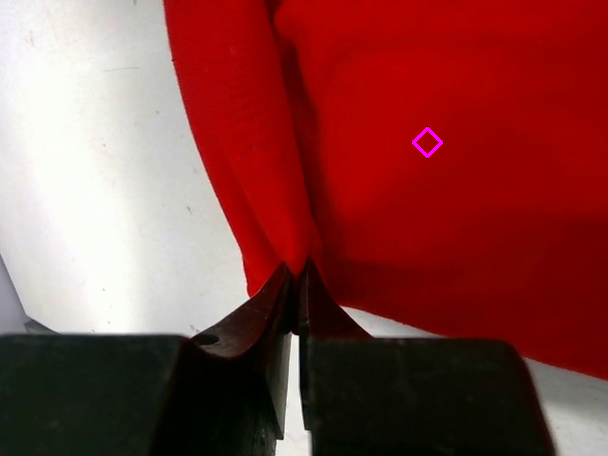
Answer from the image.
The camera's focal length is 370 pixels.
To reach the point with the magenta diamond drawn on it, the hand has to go right.
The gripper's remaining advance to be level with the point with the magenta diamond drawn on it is 5 millimetres.
